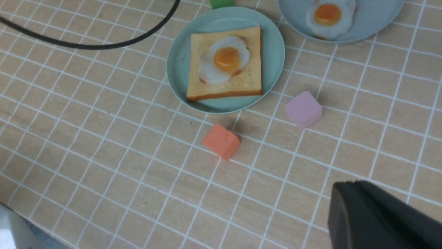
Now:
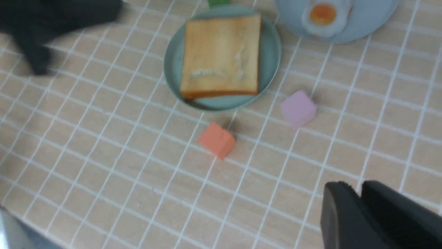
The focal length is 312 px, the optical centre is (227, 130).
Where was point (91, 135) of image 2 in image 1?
[95, 137]
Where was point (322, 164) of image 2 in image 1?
[329, 165]
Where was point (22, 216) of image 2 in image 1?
[28, 217]
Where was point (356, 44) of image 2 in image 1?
[362, 44]
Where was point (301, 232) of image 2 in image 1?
[308, 233]
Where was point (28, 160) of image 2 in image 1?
[33, 161]
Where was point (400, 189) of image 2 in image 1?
[409, 190]
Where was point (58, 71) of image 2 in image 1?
[61, 73]
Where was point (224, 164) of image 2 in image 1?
[229, 165]
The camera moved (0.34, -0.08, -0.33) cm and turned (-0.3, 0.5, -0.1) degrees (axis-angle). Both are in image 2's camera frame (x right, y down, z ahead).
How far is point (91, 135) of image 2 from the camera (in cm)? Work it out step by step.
In image 1: (95, 137)
Lens distortion: small
Without the rotation = (95, 137) rotated by (0.3, -0.5, 0.1) degrees = (92, 135)
Shift in x = 92 - 91 = 1 px, too small to triangulate
Estimated depth ≈ 52.9 cm
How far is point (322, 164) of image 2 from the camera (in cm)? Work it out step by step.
In image 1: (329, 165)
Lens distortion: small
Without the rotation = (329, 165) rotated by (0.3, -0.5, 0.1) degrees = (326, 163)
Shift in x = 326 - 322 = 4 px, too small to triangulate
Estimated depth ≈ 43.3 cm
